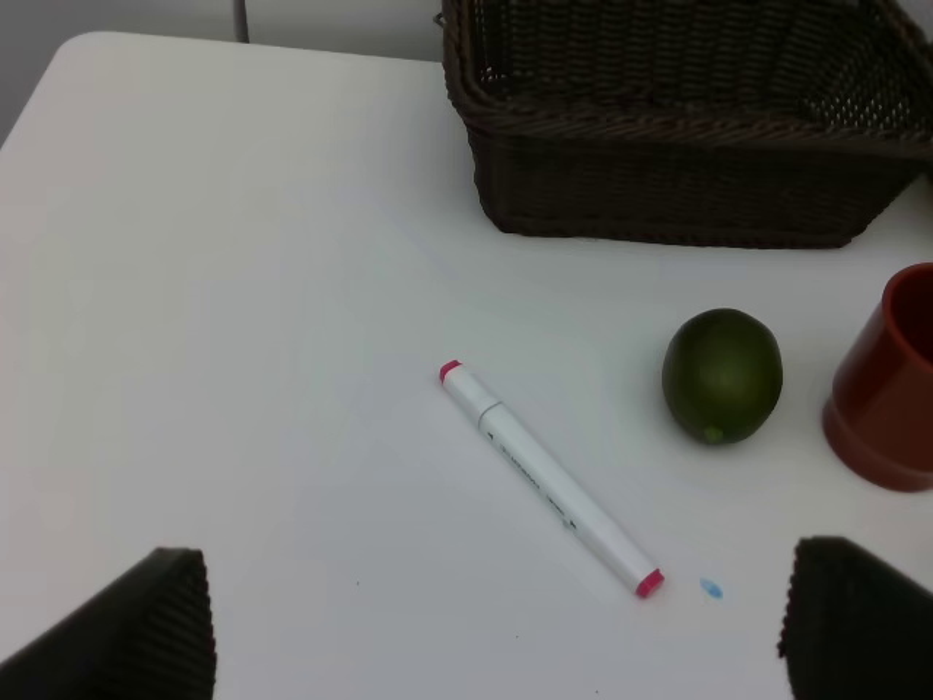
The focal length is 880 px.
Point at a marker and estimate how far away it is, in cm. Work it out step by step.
Position in the image: (547, 479)
Edges: (442, 366), (654, 591)
Apparent span = sqrt((654 - 442)^2 + (591 - 366)^2) = 309 px
Actual span: about 15.9 cm
Distance from the camera = focal length * actual span / apparent span = 880 * 15.9 / 309 = 45.3 cm
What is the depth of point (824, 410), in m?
0.49
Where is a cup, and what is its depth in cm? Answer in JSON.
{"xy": [889, 385], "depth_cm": 41.2}
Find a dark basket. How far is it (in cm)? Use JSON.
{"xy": [671, 131], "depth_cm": 45.9}
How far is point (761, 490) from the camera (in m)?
0.47
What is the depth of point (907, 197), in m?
0.63
